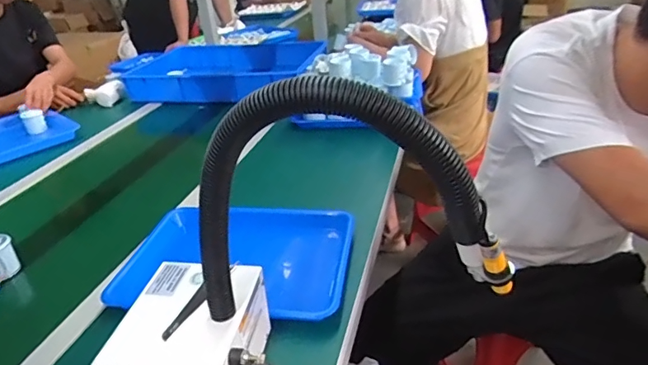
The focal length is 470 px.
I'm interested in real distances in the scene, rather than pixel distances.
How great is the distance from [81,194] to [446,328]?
1.352m

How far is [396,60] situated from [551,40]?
0.491 m

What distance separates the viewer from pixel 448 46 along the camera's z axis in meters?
1.438

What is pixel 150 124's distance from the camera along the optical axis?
156.0cm

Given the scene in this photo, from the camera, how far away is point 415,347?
87.2 cm

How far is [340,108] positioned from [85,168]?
1526 mm

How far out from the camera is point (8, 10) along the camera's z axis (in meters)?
1.601

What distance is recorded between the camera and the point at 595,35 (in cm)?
68.5

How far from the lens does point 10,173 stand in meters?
1.228

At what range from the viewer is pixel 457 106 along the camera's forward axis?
1524 mm

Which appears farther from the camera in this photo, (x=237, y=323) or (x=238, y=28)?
(x=238, y=28)

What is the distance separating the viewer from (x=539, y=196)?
2.735 feet

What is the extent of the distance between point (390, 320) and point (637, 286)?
459 millimetres

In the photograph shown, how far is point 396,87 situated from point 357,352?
0.616 m

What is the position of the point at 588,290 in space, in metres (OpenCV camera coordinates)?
(0.488, 0.199, 0.873)

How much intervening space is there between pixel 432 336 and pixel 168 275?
1.718 feet

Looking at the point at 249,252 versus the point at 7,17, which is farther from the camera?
the point at 7,17

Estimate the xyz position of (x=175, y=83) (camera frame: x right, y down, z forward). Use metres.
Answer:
(-0.466, -0.308, 1.477)

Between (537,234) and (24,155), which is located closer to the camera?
(537,234)

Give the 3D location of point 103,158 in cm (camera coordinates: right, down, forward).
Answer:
(-75.4, -8.0, 161.4)

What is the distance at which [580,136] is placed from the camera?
0.621m

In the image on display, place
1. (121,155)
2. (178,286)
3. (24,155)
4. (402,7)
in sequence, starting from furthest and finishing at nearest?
(121,155) > (402,7) > (24,155) > (178,286)

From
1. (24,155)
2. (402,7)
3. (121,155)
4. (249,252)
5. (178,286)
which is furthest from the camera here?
(121,155)
